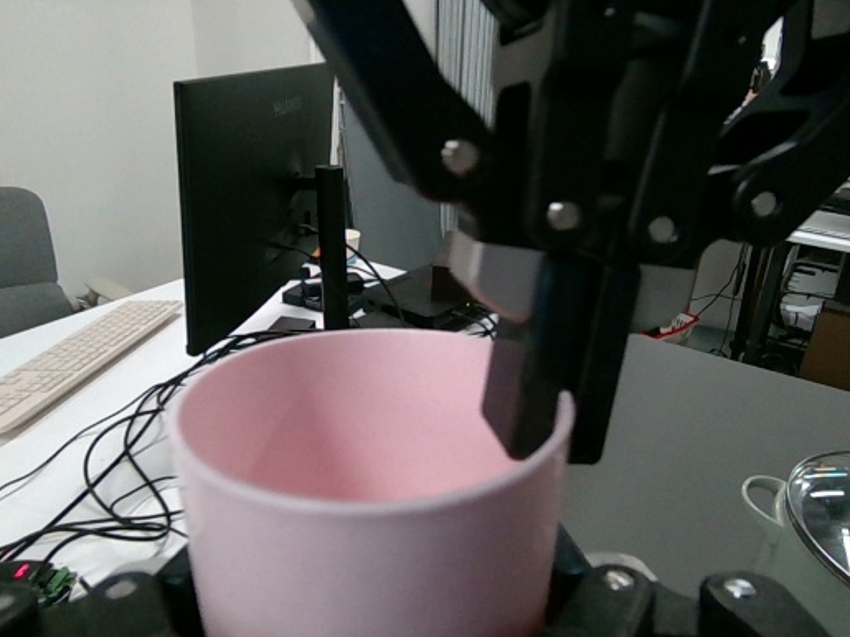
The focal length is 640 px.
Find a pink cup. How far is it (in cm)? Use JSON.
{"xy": [372, 543], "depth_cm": 8.2}
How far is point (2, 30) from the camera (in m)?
1.95
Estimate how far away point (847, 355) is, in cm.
248.6
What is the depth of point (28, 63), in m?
2.03
